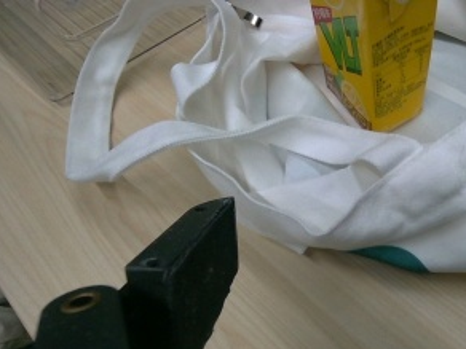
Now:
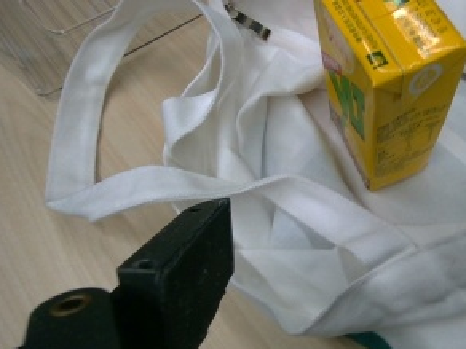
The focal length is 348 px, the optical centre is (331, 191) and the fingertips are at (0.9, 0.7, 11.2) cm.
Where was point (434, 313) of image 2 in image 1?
[453, 208]
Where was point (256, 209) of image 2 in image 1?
[268, 158]
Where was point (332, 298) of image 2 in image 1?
[352, 204]
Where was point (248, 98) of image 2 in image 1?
[248, 65]
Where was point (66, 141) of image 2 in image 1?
[80, 131]
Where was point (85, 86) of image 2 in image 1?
[96, 86]
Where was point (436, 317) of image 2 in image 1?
[455, 214]
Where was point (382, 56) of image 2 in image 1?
out of view
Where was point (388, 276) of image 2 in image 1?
[403, 177]
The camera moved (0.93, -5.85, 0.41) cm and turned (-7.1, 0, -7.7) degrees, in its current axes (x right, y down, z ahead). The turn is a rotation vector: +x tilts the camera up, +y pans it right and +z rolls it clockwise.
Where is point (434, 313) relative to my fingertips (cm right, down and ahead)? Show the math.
In image 1: (453, 208)
Lens distortion: small
Corrected for the turn = (453, 208) rotated by (7.1, 0, 7.7) degrees = (452, 181)
Parallax in y = 181 − 313 = -132 px
Pixels from centre = 181 − 191 = -10 px
Depth = (focal length × move down − pixels from centre × move ahead) / parallax = (348 × (-5.85) − (-10) × 0.41) / (-132) = (-2035.8 − (-4.1)) / (-132) = -2031.7 / (-132) = 15.4 cm
Right of the camera = (x − centre x) × depth / focal length = (434 − 331) × 15.4 / 348 = 4.6 cm
Down from the camera = (y − centre y) × depth / focal length = (313 − 191) × 15.4 / 348 = 5.4 cm
Offset = (right, down, depth) − fingertips = (4.6, 5.4, 15.4) − (0.9, 0.7, 11.2) = (3.7, 4.7, 4.2) cm
Between the fingers? no
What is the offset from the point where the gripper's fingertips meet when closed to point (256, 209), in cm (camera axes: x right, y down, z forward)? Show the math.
In image 1: (268, 158)
Lens distortion: small
Corrected for the turn = (268, 158) rotated by (7.1, 0, 7.7) degrees = (275, 105)
Parallax in y = 105 − 209 = -104 px
Pixels from centre = 105 − 191 = -86 px
Depth = (focal length × move down − pixels from centre × move ahead) / parallax = (348 × (-5.85) − (-86) × 0.41) / (-104) = (-2035.8 − (-35.26)) / (-104) = -2000.54 / (-104) = 19.2 cm
Right of the camera = (x − centre x) × depth / focal length = (256 − 331) × 19.2 / 348 = -4.1 cm
Down from the camera = (y − centre y) × depth / focal length = (209 − 191) × 19.2 / 348 = 1.0 cm
Offset = (right, down, depth) − fingertips = (-4.1, 1.0, 19.2) − (0.9, 0.7, 11.2) = (-5.0, 0.3, 8.0) cm
Between the fingers? no
